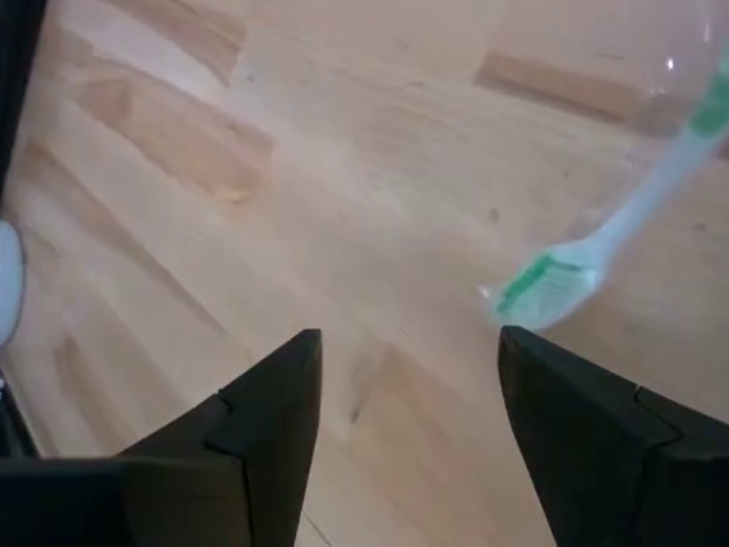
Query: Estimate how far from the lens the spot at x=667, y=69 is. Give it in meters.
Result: 0.120 meters from the camera.
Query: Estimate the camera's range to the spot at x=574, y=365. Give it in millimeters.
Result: The spot at x=574, y=365 sits about 86 millimeters away.
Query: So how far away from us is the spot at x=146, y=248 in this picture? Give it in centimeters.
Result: Its depth is about 27.3 centimeters.
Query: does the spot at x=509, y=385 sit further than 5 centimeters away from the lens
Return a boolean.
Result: true
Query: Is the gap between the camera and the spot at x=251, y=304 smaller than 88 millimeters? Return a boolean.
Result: false
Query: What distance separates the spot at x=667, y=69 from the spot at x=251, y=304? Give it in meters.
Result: My estimate is 0.168 meters.
